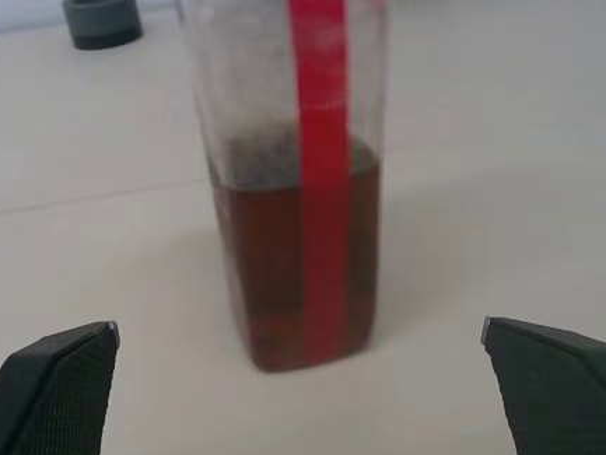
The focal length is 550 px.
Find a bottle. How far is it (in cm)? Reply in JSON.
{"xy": [293, 164], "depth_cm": 14.7}
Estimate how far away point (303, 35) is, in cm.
12.9
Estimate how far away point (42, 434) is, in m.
0.068
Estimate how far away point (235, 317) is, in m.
0.193
